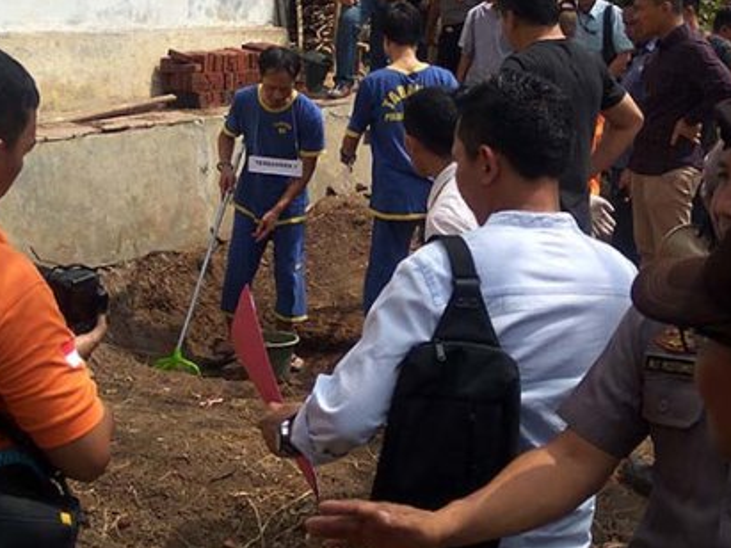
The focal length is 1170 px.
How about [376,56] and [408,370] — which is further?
[376,56]

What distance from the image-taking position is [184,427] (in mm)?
5359

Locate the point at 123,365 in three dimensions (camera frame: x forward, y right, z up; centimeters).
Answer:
(668, -138, -52)

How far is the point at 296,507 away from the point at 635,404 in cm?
260

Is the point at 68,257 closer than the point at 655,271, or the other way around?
the point at 655,271

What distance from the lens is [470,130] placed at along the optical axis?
2400 millimetres

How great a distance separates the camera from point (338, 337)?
753cm

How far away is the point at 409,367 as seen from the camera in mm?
2134

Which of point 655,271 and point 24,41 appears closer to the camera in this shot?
point 655,271

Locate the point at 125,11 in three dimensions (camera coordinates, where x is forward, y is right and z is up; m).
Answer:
(8.06, -1.67, 1.83)

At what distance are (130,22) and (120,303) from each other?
2.04 m

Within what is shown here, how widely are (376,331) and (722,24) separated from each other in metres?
6.46

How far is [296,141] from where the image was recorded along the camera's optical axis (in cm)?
668

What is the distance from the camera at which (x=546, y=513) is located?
202 centimetres

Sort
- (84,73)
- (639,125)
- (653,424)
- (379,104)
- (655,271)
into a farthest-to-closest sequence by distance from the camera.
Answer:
(84,73) > (379,104) > (639,125) > (653,424) > (655,271)

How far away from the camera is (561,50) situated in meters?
4.92

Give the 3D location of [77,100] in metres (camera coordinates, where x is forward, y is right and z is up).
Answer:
(7.70, -1.91, 1.15)

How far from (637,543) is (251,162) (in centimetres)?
485

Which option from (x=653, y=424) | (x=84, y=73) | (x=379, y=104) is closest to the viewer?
(x=653, y=424)

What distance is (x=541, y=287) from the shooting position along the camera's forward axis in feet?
7.33

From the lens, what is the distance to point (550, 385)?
2.25 m

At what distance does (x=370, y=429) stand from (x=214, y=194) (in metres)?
6.28

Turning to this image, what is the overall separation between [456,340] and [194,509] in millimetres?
2623
